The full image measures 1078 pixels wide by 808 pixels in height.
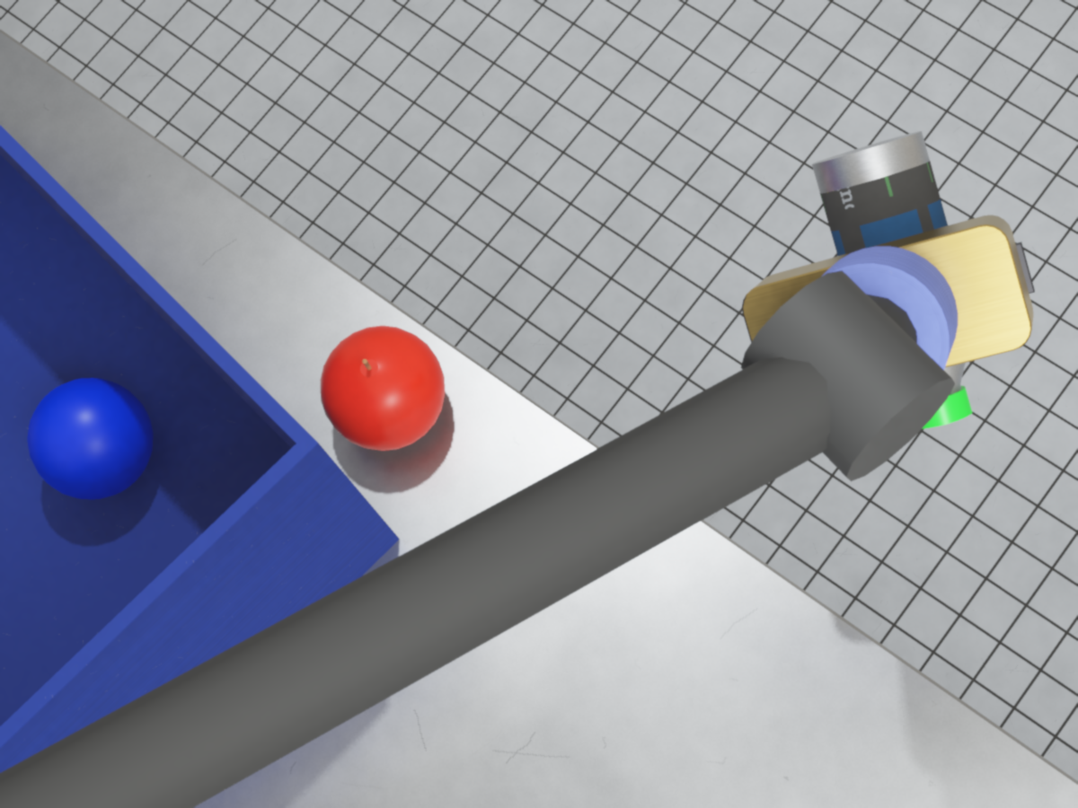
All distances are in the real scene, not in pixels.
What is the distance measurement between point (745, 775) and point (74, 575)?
0.38 m

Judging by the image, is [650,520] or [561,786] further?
[561,786]

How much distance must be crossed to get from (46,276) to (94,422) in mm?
148

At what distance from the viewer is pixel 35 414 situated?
93.6 cm

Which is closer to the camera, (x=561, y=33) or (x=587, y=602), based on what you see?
(x=587, y=602)

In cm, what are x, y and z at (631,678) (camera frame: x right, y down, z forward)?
(4.8, 14.3, 90.2)

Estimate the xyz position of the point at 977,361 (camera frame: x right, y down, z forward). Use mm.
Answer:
(441, -43, 1746)

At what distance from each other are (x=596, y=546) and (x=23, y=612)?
485 mm

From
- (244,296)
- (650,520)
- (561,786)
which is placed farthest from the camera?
(244,296)

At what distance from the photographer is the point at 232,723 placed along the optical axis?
554 millimetres

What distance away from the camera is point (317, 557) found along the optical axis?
879 millimetres

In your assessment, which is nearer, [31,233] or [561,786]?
[561,786]

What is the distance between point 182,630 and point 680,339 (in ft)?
3.43

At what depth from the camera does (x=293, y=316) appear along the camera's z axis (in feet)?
3.28

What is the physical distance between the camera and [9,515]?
98.0 cm

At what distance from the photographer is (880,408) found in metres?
0.60

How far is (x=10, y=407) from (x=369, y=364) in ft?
0.78

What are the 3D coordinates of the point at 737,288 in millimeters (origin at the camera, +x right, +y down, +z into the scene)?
(207, -120, 1809)

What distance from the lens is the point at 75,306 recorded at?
101.9 cm

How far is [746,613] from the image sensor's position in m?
0.91

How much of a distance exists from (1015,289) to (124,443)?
47.0 centimetres

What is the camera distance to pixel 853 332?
2.005 feet

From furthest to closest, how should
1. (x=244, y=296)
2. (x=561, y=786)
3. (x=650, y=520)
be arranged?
(x=244, y=296) → (x=561, y=786) → (x=650, y=520)
